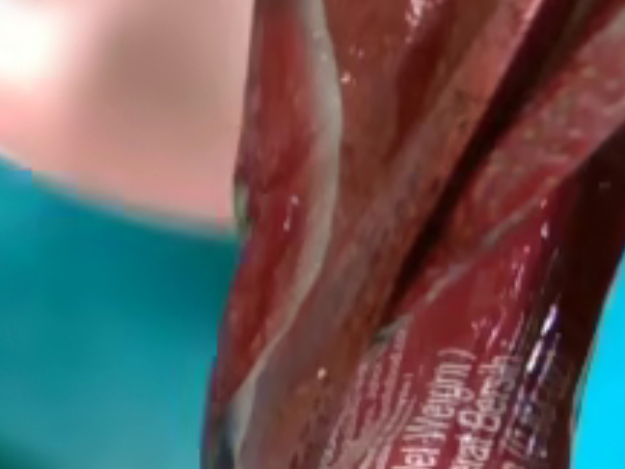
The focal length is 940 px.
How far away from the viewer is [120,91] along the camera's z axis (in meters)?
0.155

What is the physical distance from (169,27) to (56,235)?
4.2 centimetres

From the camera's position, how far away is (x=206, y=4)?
0.156 metres

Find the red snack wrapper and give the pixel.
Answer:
[507,143]

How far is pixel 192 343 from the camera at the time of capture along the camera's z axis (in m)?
0.171

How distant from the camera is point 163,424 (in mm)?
173

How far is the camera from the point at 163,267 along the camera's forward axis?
0.168 metres

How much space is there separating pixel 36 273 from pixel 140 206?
2.5 cm

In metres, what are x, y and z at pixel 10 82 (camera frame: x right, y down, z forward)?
(-0.050, -0.025, 0.150)

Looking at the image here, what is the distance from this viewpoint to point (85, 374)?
0.556 feet

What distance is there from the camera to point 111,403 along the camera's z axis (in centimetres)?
17.1

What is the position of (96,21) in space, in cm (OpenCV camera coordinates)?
(-3.6, -3.5, 15.3)

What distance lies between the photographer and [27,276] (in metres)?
0.165
